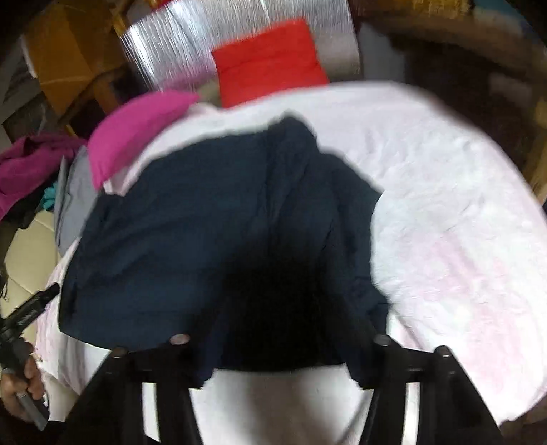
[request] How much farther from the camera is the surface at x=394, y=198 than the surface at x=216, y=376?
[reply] 76 mm
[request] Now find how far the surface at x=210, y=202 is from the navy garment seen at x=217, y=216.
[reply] 20 mm
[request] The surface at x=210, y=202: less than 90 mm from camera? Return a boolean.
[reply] false
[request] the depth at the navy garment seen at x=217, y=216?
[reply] 209 mm
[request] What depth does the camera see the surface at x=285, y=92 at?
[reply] 618 mm
